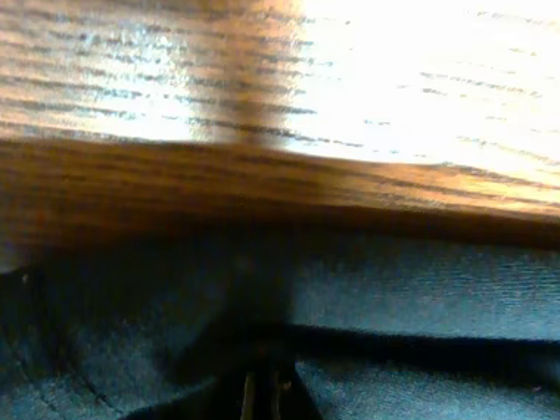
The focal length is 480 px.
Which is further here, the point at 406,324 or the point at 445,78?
the point at 406,324

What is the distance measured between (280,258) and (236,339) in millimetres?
19

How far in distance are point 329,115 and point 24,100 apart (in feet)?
0.141

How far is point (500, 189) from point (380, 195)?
0.020 m

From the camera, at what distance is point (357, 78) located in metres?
0.065

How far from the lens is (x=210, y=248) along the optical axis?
83 millimetres

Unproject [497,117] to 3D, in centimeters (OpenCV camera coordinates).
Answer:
(3.1, -1.3, 7.0)

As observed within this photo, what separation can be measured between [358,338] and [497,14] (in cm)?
6.3

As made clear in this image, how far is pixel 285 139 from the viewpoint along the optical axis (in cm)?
7.2

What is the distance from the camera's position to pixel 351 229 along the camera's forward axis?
0.287 ft

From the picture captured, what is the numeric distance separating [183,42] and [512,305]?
72mm

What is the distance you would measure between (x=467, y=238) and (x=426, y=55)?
4.2cm

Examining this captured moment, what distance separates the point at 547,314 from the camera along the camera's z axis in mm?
89

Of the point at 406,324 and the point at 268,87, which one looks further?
the point at 406,324

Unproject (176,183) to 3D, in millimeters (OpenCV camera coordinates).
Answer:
(-17, -4, 79)

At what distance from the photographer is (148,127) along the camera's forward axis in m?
0.070

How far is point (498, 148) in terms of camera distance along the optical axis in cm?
7.5

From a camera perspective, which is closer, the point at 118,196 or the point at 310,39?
the point at 310,39

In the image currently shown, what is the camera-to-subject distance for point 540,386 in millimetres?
110

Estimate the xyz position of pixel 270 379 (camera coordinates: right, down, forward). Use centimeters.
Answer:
(-0.2, 2.9, 8.2)

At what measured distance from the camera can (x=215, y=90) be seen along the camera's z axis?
2.58 inches
